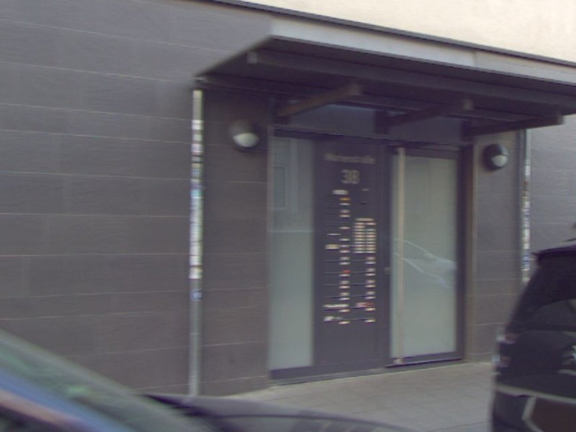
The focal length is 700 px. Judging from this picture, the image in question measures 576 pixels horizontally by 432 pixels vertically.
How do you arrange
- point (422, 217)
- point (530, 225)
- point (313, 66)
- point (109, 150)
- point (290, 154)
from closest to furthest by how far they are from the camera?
point (313, 66)
point (109, 150)
point (290, 154)
point (422, 217)
point (530, 225)

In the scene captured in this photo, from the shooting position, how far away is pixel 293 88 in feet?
20.1

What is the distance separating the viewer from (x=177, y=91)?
5912mm

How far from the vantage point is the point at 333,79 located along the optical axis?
616 centimetres

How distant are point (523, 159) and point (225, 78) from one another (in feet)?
11.8

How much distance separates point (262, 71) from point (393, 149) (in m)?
1.78

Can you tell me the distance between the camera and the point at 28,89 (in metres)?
5.41

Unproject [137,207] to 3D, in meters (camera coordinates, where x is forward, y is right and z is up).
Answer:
(5.79, -1.21, 0.07)

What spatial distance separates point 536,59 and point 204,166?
13.5 ft

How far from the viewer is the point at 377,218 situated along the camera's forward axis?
6972 mm

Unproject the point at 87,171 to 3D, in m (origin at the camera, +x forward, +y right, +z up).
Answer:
(5.60, -1.55, 0.34)

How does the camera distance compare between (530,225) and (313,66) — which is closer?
(313,66)

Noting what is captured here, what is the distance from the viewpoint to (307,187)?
663 centimetres

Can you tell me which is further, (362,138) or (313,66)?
(362,138)

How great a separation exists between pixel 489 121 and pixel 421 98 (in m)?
0.75

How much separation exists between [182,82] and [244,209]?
3.77 ft

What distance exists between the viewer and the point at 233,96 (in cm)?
615

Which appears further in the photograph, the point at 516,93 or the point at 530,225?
the point at 530,225

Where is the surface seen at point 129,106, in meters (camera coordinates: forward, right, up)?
(5.75, -1.26, 0.84)

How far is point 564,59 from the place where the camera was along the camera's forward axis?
7981 millimetres

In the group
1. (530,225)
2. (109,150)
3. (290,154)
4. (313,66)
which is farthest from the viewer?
(530,225)

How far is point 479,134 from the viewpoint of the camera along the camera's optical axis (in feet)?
24.2

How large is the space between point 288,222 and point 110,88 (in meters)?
1.96
